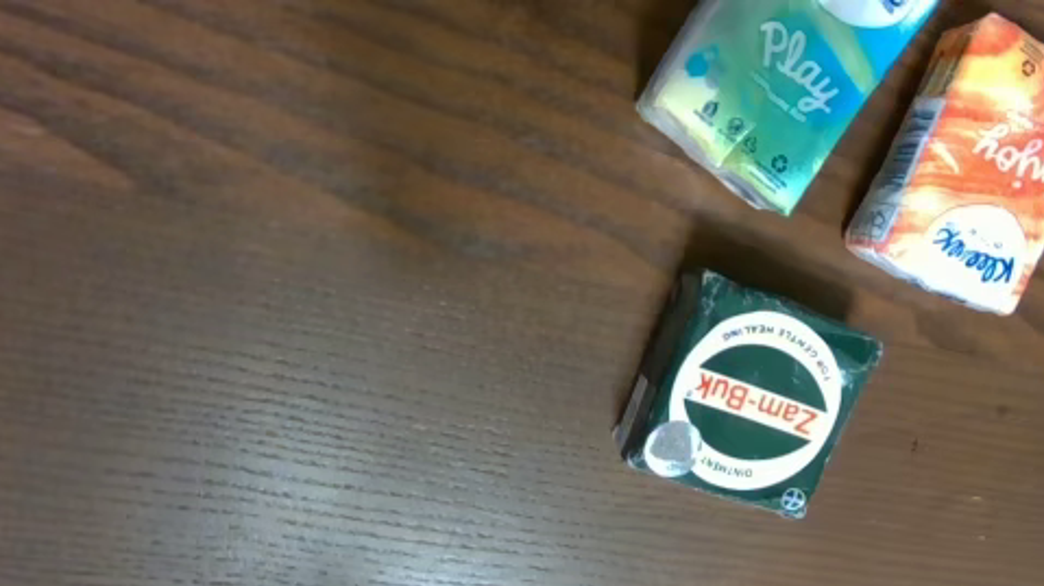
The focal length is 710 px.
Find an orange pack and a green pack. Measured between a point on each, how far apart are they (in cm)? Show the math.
Orange pack: at (1010, 118), depth: about 20.2 cm
Green pack: at (757, 369), depth: about 20.6 cm
Difference across the image: about 10.2 cm
Depth difference = 20.6 - 20.2 = 0.4 cm
Distance = sqrt(difference across the image^2 + depth difference^2) = sqrt(10.2^2 + 0.4^2) = 10.2 cm
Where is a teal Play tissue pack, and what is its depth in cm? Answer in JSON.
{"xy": [777, 64], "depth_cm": 18.1}
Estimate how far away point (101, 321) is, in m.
0.19
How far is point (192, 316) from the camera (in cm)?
19.3
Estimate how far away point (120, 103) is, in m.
0.18
